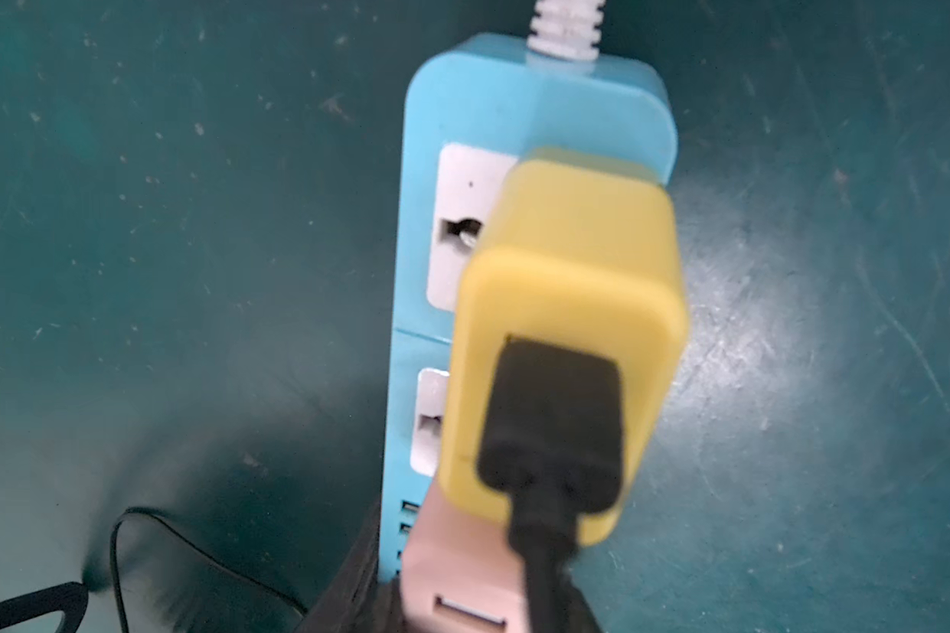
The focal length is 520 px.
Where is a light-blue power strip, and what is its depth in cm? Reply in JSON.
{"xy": [504, 100], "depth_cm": 8.8}
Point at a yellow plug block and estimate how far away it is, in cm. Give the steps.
Position in the image: (571, 279)
Opposite edges: (456, 311), (674, 373)
Apparent size = √((674 - 456)² + (373 - 311)²) = 227 px
Physical size ≈ 3.0 cm
Depth = focal length · physical size / apparent size = 520 · 3.0 / 227 = 6.9 cm
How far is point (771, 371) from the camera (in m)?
0.139
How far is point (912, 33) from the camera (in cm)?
10.1
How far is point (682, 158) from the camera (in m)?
0.121
